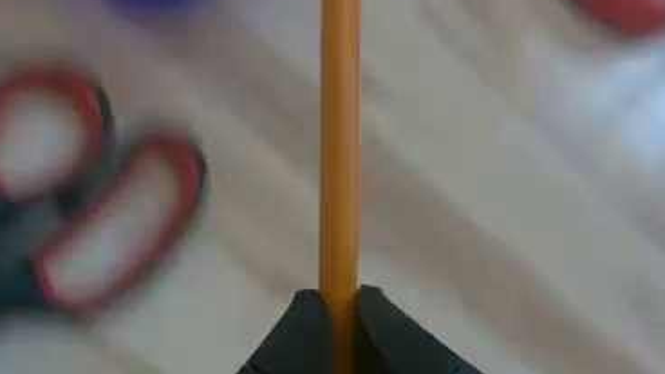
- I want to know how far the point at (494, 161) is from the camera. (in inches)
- 10.9 in or so.
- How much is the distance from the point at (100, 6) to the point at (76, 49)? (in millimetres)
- They're about 20 mm apart.
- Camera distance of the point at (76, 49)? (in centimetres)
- The point at (76, 49) sits about 18.8 cm away.
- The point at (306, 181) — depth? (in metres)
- Somewhere near 0.219 m.
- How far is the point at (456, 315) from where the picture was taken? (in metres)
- It's roughly 0.237 m from the lens.
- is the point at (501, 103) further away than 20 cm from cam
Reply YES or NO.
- YES
